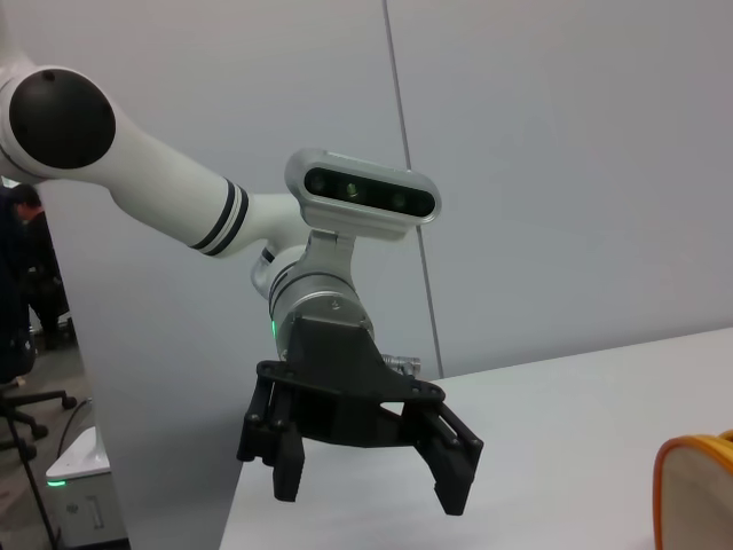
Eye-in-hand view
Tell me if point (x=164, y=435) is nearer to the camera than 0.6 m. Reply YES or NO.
NO.
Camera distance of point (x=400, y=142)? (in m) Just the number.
0.780
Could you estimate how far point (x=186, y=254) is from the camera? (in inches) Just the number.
30.8
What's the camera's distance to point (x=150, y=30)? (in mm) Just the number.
732
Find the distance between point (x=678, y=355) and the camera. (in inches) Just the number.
31.2
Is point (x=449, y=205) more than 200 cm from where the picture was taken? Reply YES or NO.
NO.
